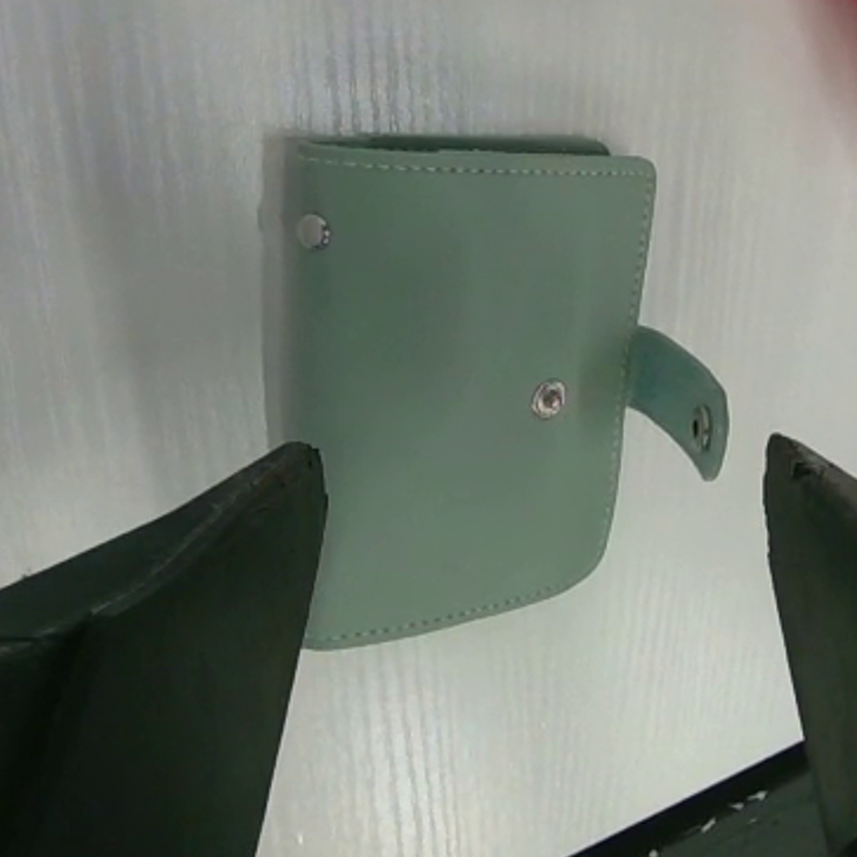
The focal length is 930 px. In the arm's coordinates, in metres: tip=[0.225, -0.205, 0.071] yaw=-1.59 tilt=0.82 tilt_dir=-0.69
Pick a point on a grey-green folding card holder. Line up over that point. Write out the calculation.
Grey-green folding card holder: pixel (470, 350)
Going straight down, the gripper lands at: (420, 394)
Gap right in the picture ≈ 0.011 m
Gap up in the picture ≈ 0.007 m
Picture right, in the arm's axes = (cos(yaw), sin(yaw)) = (cos(-1.59), sin(-1.59)) = (-0.019, -1.000)
Picture up, in the arm's axes = (-sin(yaw), cos(yaw)) = (1.000, -0.019)
Move = gap right · picture right + gap up · picture up = 0.011 · (-0.019, -1.000) + 0.007 · (1.000, -0.019) = (0.007, -0.011) m
New position = tip + move = (0.225, -0.205) + (0.007, -0.011) = (0.232, -0.216) m
Length of the move = √(0.007² + (-0.011)²) = 0.013 m
Lined up to begin with (within 0.02 m)? 0.013 < 0.02, so yes
